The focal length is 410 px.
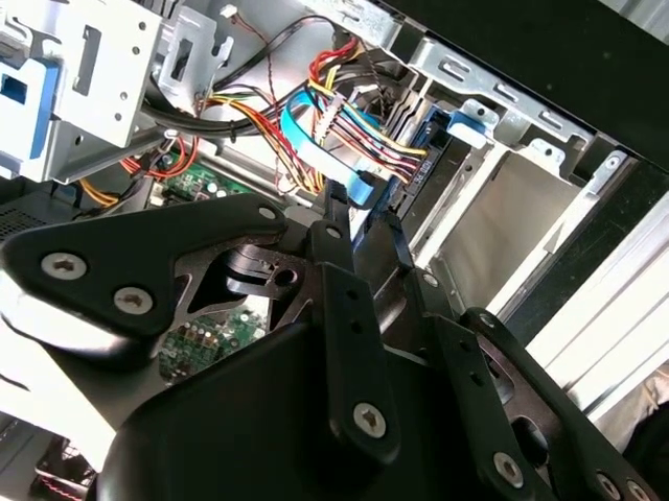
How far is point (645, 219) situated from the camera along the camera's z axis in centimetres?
17.6

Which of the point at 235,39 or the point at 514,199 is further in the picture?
the point at 235,39

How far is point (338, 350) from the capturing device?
7.5 cm

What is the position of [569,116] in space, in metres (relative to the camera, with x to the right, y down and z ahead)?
(0.096, -0.054, 0.167)

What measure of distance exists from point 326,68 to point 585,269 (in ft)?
0.503

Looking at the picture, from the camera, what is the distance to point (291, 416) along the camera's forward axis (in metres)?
0.067

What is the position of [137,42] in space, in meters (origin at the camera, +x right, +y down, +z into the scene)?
(-0.082, -0.086, 0.171)

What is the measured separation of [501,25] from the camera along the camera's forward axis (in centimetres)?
15.0

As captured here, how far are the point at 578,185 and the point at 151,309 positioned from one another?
0.178m

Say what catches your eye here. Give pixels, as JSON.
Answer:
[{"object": "blue cable plug", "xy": [366, 192]}]

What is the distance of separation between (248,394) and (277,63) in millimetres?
302

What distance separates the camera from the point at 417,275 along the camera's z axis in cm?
12.5

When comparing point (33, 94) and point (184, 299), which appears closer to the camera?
point (184, 299)

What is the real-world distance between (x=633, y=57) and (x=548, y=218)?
0.089 m

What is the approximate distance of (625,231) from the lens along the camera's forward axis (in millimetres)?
179

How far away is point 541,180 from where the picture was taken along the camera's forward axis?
0.249 metres

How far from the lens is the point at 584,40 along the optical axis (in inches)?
5.90
